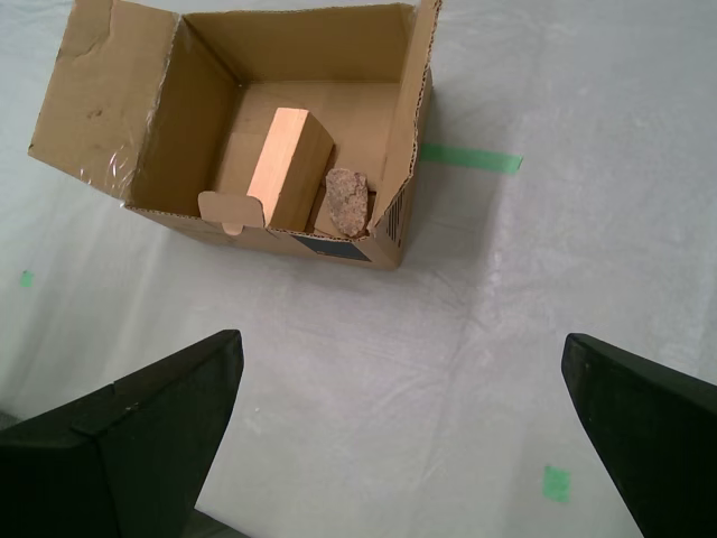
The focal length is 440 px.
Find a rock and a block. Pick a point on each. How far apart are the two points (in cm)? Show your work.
Rock: pixel (347, 187), depth ≈ 40.3 cm
Block: pixel (289, 168), depth ≈ 38.6 cm
Offset across the image ≈ 5.3 cm
Depth offset = 40.3 − 38.6 = 1.7 cm
Straight-line distance = √(offset across the image² + depth offset²) = √(5.3² + 1.7²) = 5.6 cm
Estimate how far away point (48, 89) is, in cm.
35.8
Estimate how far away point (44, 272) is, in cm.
52.5
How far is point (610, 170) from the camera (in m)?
0.38
